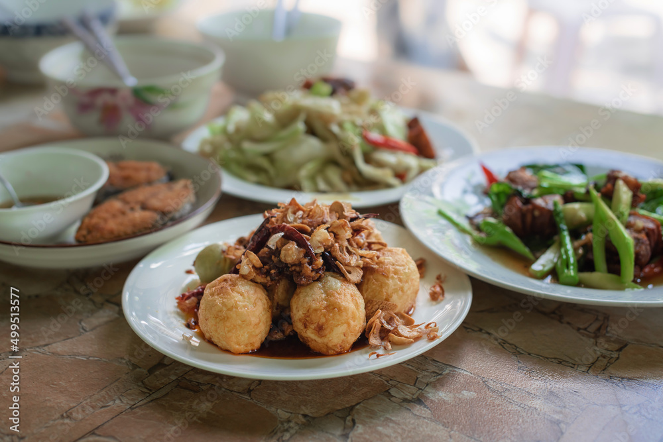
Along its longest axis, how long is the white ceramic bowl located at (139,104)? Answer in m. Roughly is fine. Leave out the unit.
0.16
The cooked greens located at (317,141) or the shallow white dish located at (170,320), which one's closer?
shallow white dish
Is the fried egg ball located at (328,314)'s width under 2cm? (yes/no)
no
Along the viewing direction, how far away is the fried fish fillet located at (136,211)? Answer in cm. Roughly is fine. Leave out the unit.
60
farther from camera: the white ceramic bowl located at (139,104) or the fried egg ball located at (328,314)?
white ceramic bowl
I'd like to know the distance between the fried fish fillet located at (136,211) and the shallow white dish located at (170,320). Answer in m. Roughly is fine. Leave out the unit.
0.12
